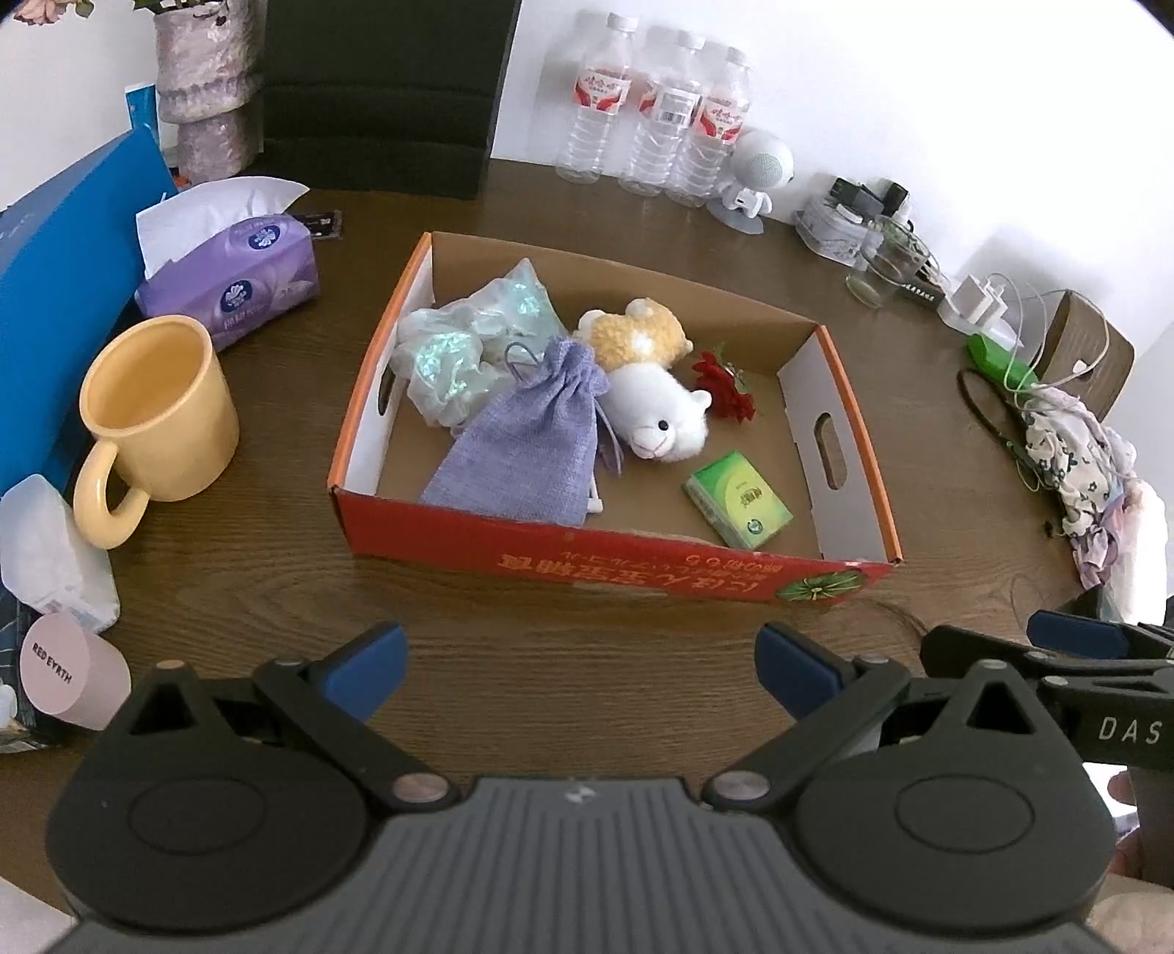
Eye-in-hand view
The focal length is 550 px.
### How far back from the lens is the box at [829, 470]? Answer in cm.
about 38.8 cm

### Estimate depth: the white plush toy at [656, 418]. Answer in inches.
about 13.7 in

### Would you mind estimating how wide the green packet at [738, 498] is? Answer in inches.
about 2.6 in

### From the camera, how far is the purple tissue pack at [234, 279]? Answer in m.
about 0.311 m

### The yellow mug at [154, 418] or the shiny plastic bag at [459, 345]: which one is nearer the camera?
the yellow mug

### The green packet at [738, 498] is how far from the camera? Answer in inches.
about 14.2 in

